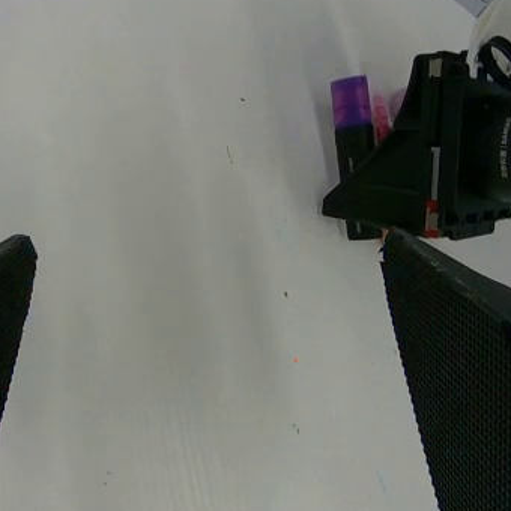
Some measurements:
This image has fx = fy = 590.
Operator: I need the approach-axis distance from the fingertips to the light purple cap at <350, 90>. Round it. Reply in plain English.
Robot: Projected onto the approach axis, the distance from the fingertips to the light purple cap at <350, 90> comes to 0.23 m.
Operator: what sideways move puts the gripper in line with the light purple cap at <350, 90>? Round it. Reply in plain English.
Robot: Compared with the fingertips, the light purple cap at <350, 90> sits off to the side by 0.10 m to the right.
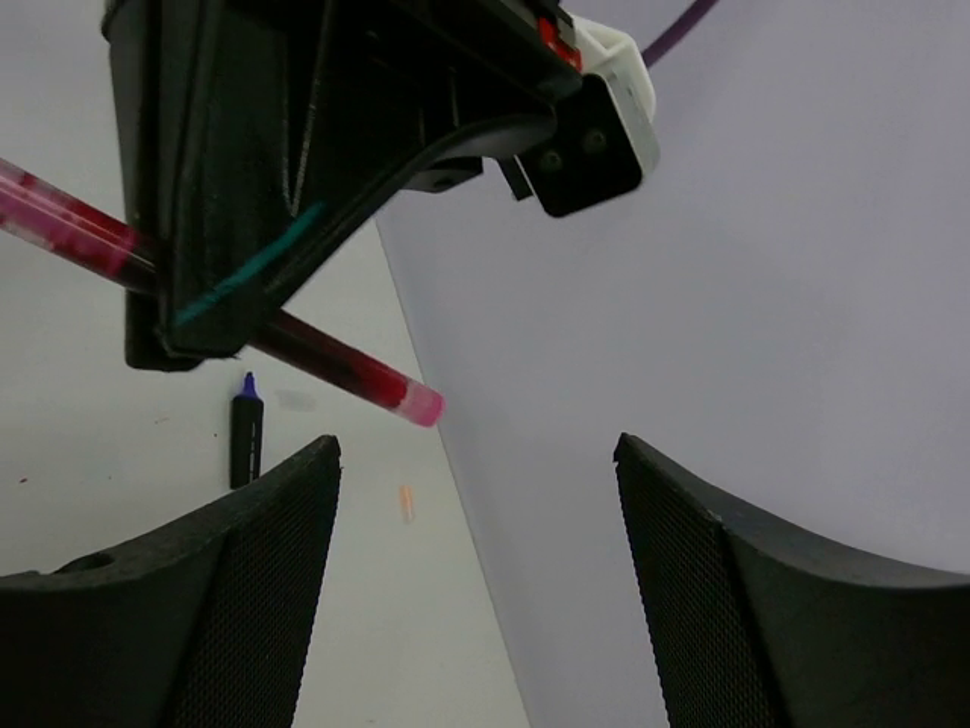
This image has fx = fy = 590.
Operator: I need the approach-axis distance from the fingertips to the dark pen at <247, 405>. Round it. Reply in plain English.
Robot: Projected onto the approach axis, the distance from the fingertips to the dark pen at <247, 405> comes to 0.20 m.
Operator: what sideways move puts the gripper in line with the pink-red pen at <49, 219>? Round it. Reply in plain English.
Robot: Compared with the fingertips, the pink-red pen at <49, 219> sits off to the side by 0.06 m to the left.
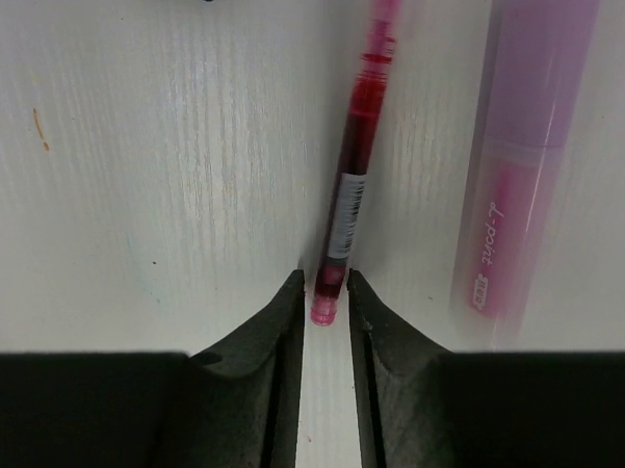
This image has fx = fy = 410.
Operator: I need the approach-axis distance from the fingertips to the pink-red pen at <372, 78>. Round it. Reply in plain English.
Robot: Projected onto the approach axis, the distance from the fingertips to the pink-red pen at <372, 78> comes to 0.03 m.
Operator: what sideways move puts the gripper in line with the purple cap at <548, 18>? Round it. Reply in plain English.
Robot: Compared with the fingertips, the purple cap sits off to the side by 0.06 m to the right.
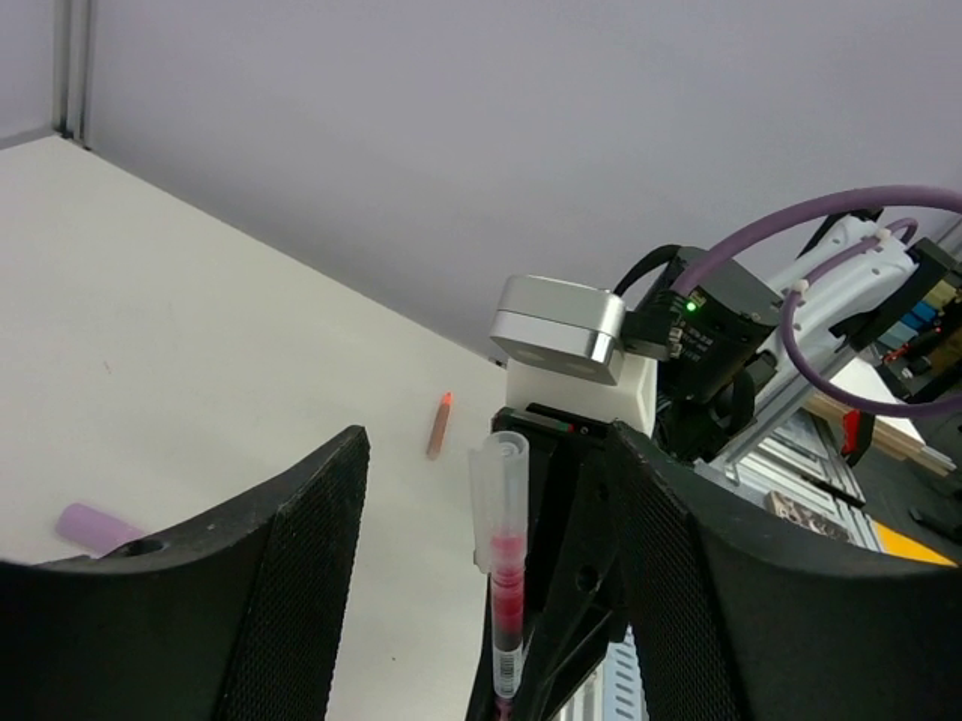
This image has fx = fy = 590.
Operator: I need the approach-axis distance from the fingertips to the light purple cap. Round it. Reply in plain English.
Robot: Projected onto the approach axis, the distance from the fingertips to the light purple cap comes to 0.09 m.
Operator: what sideways move puts the gripper in line with the light purple cap? Round it. Reply in plain English.
Robot: Compared with the fingertips, the light purple cap sits off to the side by 0.28 m to the left.
